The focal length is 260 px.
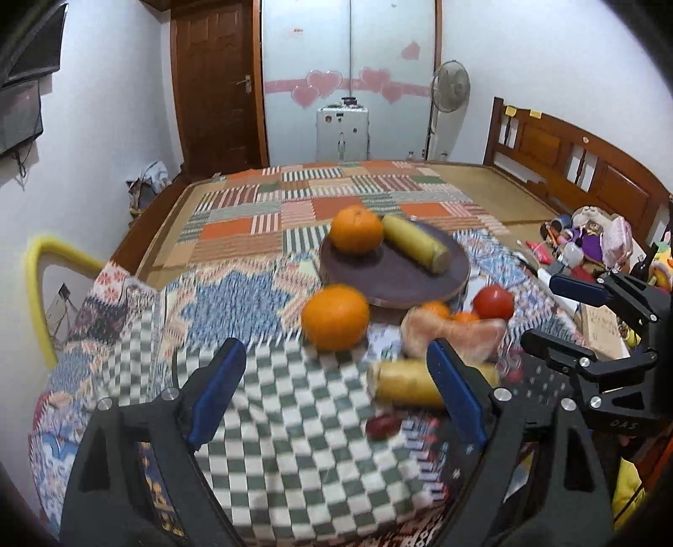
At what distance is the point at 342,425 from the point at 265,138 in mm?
2088

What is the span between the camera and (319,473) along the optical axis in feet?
0.48

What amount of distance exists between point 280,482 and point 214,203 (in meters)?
1.02

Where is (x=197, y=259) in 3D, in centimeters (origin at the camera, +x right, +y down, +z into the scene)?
(-40.2, -3.4, 66.4)

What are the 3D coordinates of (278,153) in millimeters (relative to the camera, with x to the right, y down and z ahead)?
(-491, -975, 1946)

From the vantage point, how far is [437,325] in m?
0.21

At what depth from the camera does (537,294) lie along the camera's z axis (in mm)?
287

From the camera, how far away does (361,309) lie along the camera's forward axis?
225 mm

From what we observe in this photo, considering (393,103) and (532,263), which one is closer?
(532,263)

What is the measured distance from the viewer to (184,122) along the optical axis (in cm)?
196.9

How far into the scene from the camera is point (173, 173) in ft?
7.09

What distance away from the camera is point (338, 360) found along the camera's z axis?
0.759ft

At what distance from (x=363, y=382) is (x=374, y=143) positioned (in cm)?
220.2

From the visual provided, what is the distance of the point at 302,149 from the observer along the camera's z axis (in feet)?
6.45

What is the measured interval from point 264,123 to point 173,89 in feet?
4.10

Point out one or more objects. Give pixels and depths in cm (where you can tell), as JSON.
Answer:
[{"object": "dark round plate", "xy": [403, 282], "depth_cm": 30.2}, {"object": "patchwork mat", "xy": [336, 202], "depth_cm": 91.4}, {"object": "fan", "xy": [450, 86], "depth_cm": 133.2}, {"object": "red tomato", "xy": [493, 301], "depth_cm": 23.5}, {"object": "white case", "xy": [343, 132], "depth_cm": 159.9}, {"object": "peeled pomelo wedge", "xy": [454, 336]}]

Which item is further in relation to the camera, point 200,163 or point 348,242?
point 200,163
